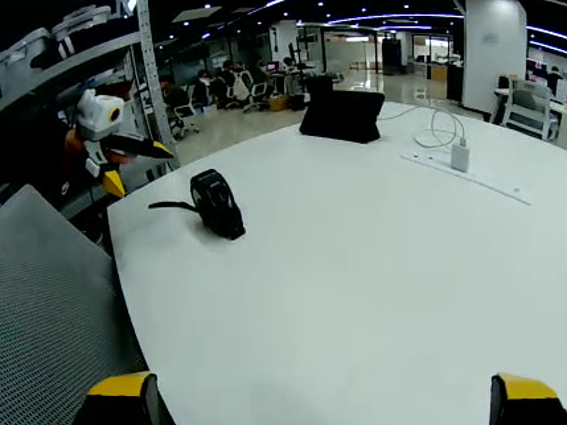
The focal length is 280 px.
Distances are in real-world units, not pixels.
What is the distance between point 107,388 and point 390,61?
674.8 cm

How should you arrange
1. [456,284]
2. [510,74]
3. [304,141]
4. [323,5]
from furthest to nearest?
[323,5] → [510,74] → [304,141] → [456,284]

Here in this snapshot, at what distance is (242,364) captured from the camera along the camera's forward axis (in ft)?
0.74

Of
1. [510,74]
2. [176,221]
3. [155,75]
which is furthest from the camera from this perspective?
[510,74]

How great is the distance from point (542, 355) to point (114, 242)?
65.2 cm

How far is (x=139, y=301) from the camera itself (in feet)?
1.04

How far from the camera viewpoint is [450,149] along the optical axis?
595mm

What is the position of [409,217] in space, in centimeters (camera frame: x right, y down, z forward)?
(18.1, 0.4, 37.9)

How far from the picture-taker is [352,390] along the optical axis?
189 mm

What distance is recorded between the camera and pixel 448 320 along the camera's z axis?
22.4cm

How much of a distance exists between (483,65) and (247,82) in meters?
4.48

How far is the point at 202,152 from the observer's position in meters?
3.31

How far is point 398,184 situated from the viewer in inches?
18.42

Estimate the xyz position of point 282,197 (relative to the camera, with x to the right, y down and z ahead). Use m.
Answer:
(-0.002, -0.026, 0.482)

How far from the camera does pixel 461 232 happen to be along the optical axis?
13.01 inches

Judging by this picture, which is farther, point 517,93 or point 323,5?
point 323,5

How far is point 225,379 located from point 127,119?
134.1 centimetres

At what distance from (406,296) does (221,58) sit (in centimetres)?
678.7

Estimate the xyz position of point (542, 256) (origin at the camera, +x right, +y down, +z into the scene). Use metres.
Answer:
(0.351, 0.048, 0.259)

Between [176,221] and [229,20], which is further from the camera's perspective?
[229,20]

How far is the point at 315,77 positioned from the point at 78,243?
524.5cm

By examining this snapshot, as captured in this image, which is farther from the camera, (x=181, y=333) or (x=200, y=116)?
(x=200, y=116)

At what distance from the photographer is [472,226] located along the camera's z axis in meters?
0.34
